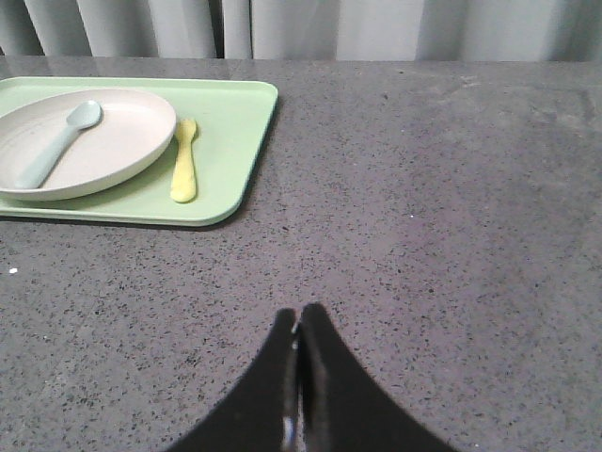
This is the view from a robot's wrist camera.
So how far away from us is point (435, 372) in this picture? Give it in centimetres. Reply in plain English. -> It's about 27.8 centimetres away.
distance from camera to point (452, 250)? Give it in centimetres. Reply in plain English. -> Estimated at 35.5 centimetres.
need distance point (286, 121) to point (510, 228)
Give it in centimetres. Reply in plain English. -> Straight line: 26.2 centimetres.
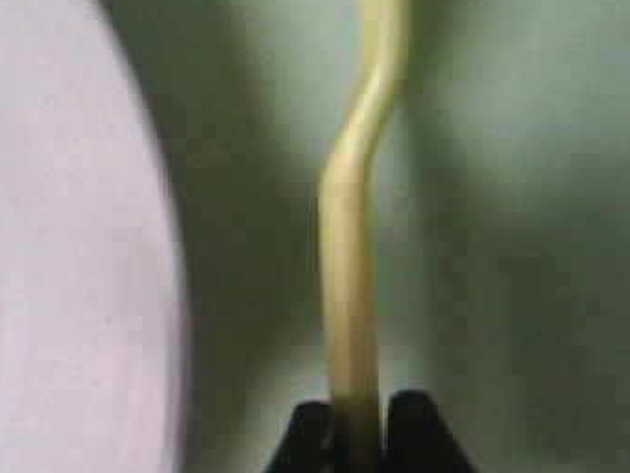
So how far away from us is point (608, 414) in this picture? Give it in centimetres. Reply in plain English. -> It's about 13.9 centimetres away.
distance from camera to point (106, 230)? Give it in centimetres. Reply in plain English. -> Estimated at 15.0 centimetres.
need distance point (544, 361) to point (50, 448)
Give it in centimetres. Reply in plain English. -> Straight line: 8.6 centimetres.
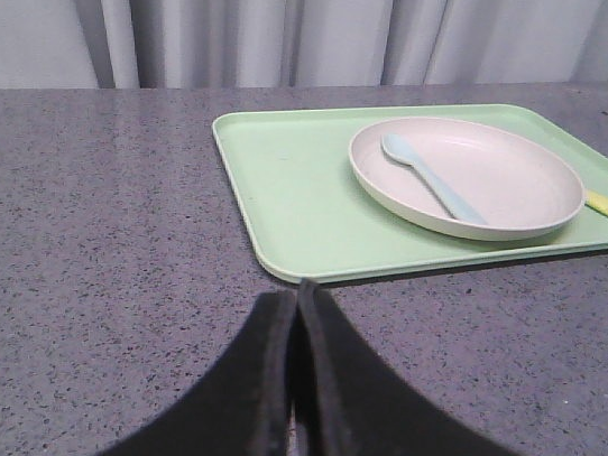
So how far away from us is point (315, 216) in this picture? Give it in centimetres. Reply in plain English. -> It's about 44.2 centimetres away.
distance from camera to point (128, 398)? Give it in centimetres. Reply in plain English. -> Estimated at 28.9 centimetres.
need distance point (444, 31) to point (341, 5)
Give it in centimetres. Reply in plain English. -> Straight line: 14.4 centimetres.
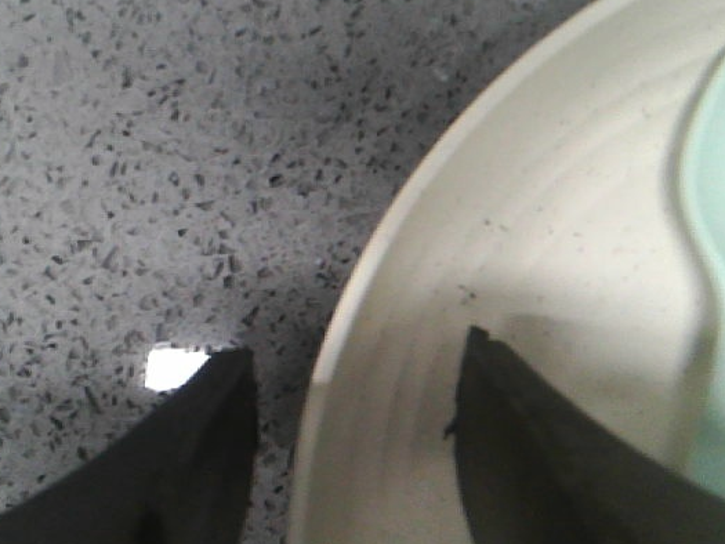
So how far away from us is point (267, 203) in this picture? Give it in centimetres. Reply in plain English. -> It's about 13.2 centimetres away.
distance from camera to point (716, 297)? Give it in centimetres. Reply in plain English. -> Estimated at 12.7 centimetres.
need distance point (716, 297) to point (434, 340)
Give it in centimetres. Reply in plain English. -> Straight line: 5.3 centimetres.
